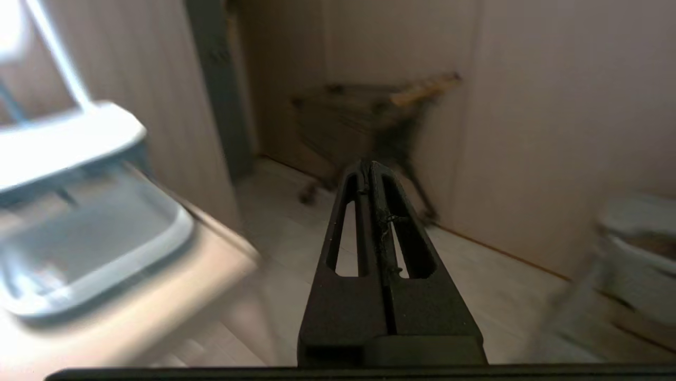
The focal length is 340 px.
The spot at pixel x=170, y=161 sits 1.219 meters from the camera.
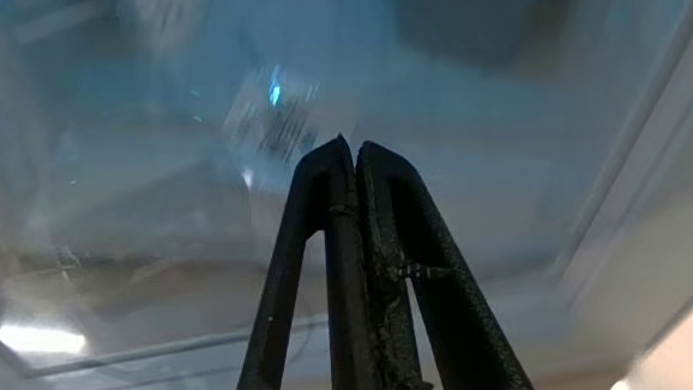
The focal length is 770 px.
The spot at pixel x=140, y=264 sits 0.459 meters from the camera.
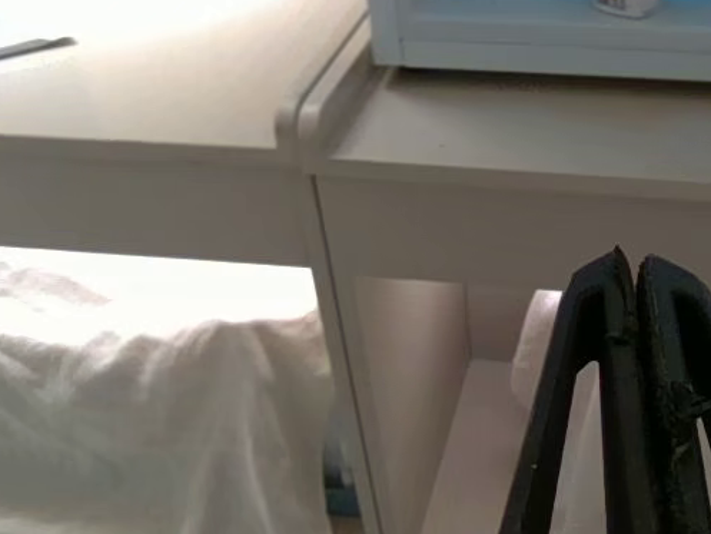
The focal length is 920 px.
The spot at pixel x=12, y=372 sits 1.054 meters from the camera.
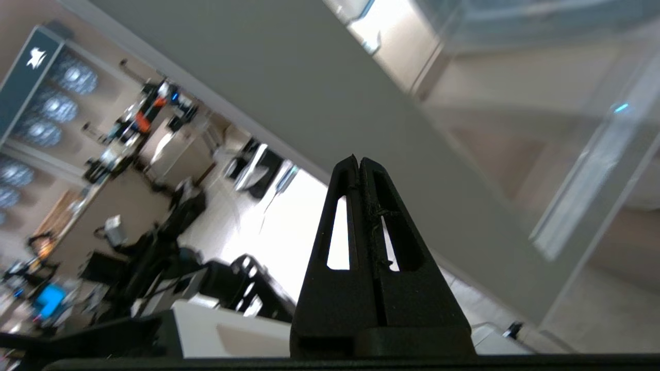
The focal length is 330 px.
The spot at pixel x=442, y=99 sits 0.661 meters from the camera.
